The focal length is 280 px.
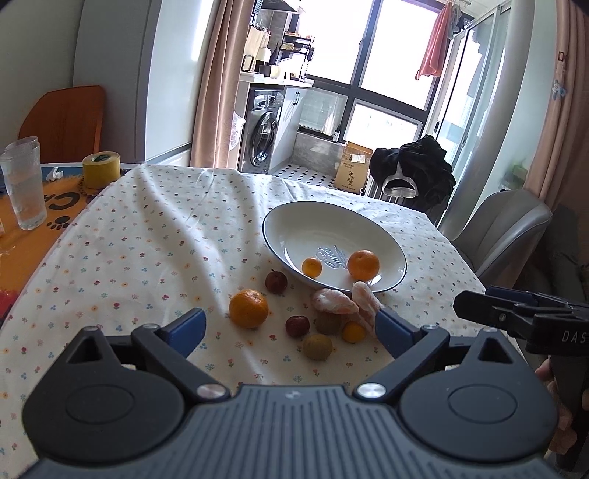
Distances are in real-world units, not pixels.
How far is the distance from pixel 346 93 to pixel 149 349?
2953 mm

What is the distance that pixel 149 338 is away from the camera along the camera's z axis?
8.1 cm

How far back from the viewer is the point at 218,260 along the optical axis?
341mm

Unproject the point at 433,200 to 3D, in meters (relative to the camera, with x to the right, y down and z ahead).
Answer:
(0.685, -0.220, 1.184)

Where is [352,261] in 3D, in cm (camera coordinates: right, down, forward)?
(8.0, 2.0, 35.4)

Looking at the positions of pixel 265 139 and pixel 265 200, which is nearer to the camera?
pixel 265 200

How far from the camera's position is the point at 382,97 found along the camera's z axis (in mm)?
2384

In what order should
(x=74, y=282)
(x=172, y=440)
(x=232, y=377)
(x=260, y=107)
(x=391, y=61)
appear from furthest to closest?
(x=391, y=61)
(x=260, y=107)
(x=74, y=282)
(x=232, y=377)
(x=172, y=440)

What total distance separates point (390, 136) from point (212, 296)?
2.872 metres

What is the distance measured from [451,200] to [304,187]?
43.03 inches

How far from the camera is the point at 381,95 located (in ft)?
7.804

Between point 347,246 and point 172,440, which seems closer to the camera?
point 172,440

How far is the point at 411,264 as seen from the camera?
434 mm

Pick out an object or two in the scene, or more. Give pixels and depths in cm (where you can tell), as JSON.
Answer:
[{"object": "small kumquat", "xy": [312, 266], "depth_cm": 33.6}, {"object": "grey chair", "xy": [501, 236]}, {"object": "yellow tape roll", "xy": [101, 170], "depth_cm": 40.5}, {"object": "white bowl", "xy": [295, 228], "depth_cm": 41.5}, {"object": "mandarin", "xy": [363, 264], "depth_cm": 34.3}]

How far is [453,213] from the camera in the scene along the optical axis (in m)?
1.280

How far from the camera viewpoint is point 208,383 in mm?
62

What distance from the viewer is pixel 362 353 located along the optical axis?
271 millimetres

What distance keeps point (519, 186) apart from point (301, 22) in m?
2.600
